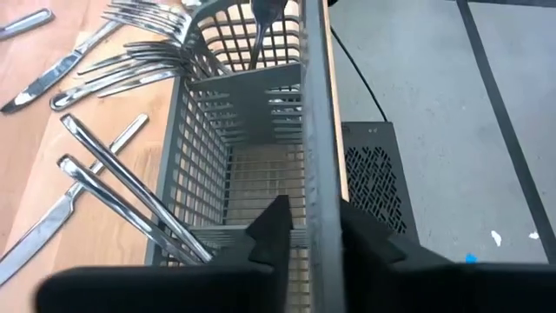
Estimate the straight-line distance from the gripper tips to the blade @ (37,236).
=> roughly 29.0 centimetres
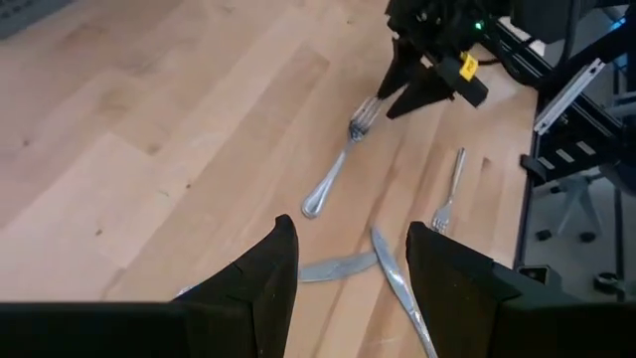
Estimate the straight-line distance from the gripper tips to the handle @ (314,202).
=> roughly 26.6 centimetres
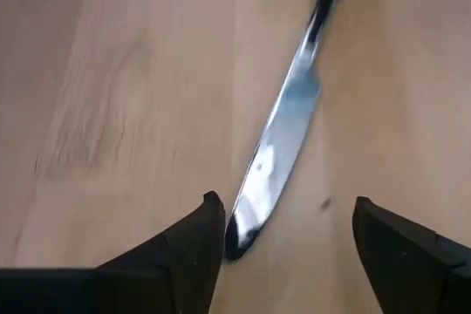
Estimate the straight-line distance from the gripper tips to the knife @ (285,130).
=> roughly 5.3 centimetres
